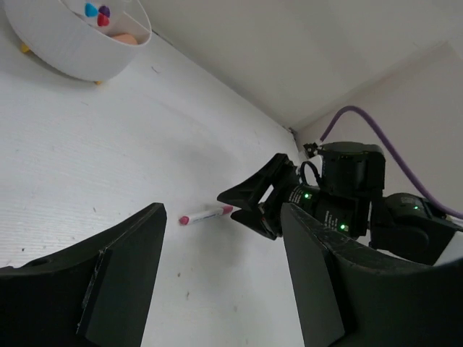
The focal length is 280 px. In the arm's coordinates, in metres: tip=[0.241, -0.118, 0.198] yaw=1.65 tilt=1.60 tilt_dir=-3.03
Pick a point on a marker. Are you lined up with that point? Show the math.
Marker: pixel (189, 220)
Going straight down, the gripper lands at: (63, 296)
Error right in the picture: about 0.124 m
Error up in the picture: about 0.138 m
Picture right, in the arm's axes = (cos(yaw), sin(yaw)) = (cos(1.65), sin(1.65)) = (-0.079, 0.997)
Picture up, in the arm's axes = (-sin(yaw), cos(yaw)) = (-0.997, -0.079)
Move = error right * picture right + error up * picture up = 0.124 * (-0.079, 0.997) + 0.138 * (-0.997, -0.079) = (-0.147, 0.113) m
Goal = tip + move = (0.241, -0.118) + (-0.147, 0.113) = (0.094, -0.005) m
Distance to move = sqrt((-0.147)^2 + 0.113^2) = 0.185 m
Lined up (within 0.02 m)? 0.185 >= 0.02, so no
